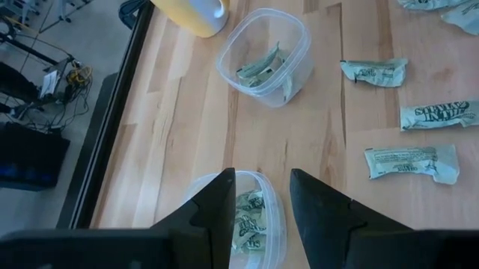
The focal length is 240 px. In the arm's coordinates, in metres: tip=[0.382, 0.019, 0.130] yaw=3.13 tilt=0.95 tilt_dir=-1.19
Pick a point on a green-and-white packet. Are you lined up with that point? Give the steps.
Green-and-white packet: pixel (431, 161)
Spot straight below the gripper: (321, 220)
Offset right in the image ≈ 0.087 m
Offset up in the image ≈ 0.032 m
Image right, in the arm's axes = (cos(yaw), sin(yaw)) = (cos(3.13), sin(3.13)) = (-1.000, 0.012)
Image up, in the arm's axes = (-sin(yaw), cos(yaw)) = (-0.012, -1.000)
Move = offset right × image right + offset up × image up = 0.087 × (-1.000, 0.012) + 0.032 × (-0.012, -1.000) = (-0.087, -0.031) m
Goal = tip + move = (0.382, 0.019) + (-0.087, -0.031) = (0.295, -0.012) m
Length of the move = √((-0.087)² + (-0.031)²) = 0.092 m
Lined up (within 0.02 m)? 0.092 ≥ 0.02, so no
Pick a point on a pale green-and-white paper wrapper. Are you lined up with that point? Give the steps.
Pale green-and-white paper wrapper: pixel (441, 115)
Spot straight below the gripper: (321, 220)
Offset right in the image ≈ 0.101 m
Offset up in the image ≈ 0.063 m
Image right, in the arm's axes = (cos(yaw), sin(yaw)) = (cos(3.13), sin(3.13)) = (-1.000, 0.012)
Image up, in the arm's axes = (-sin(yaw), cos(yaw)) = (-0.012, -1.000)
Move = offset right × image right + offset up × image up = 0.101 × (-1.000, 0.012) + 0.063 × (-0.012, -1.000) = (-0.102, -0.062) m
Goal = tip + move = (0.382, 0.019) + (-0.102, -0.062) = (0.280, -0.043) m
Length of the move = √((-0.102)² + (-0.062)²) = 0.119 m
Lined up (within 0.02 m)? 0.119 ≥ 0.02, so no
